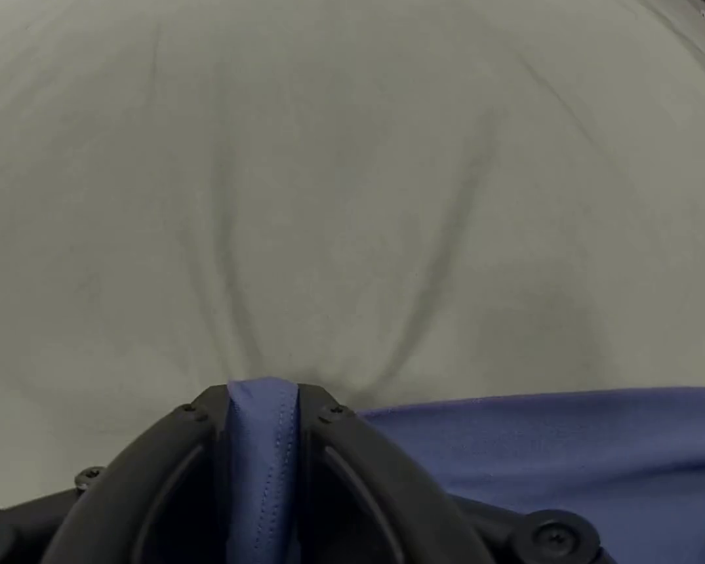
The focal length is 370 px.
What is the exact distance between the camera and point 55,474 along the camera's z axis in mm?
81

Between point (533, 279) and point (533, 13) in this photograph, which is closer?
point (533, 279)

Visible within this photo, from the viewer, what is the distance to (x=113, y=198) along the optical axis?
12.1cm

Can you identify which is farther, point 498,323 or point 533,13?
point 533,13

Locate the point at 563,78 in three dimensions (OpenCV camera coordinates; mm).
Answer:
(131, -111, 178)

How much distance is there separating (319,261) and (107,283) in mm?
73

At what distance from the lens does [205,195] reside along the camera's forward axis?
0.411 feet

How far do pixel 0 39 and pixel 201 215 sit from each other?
340 millimetres

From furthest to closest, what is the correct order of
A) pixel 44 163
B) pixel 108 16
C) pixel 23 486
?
pixel 108 16, pixel 44 163, pixel 23 486

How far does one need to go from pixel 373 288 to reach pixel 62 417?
0.353ft

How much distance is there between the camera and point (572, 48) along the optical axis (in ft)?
0.65

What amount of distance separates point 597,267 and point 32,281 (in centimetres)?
21.5

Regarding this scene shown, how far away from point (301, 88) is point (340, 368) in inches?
4.87

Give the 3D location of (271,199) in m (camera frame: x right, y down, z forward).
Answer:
(-0.028, -0.029, 0.127)

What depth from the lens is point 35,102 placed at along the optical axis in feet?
0.47

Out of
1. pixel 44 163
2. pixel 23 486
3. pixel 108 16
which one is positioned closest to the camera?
pixel 23 486

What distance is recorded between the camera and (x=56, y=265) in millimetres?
108

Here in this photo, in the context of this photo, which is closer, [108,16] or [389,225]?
[389,225]

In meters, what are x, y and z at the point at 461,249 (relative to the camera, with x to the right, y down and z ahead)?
(0.037, -0.010, 0.125)

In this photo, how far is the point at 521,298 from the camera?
0.398 feet

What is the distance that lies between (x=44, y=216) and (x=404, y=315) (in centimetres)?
14.6

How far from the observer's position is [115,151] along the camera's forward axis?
0.13 metres

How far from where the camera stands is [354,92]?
154 mm
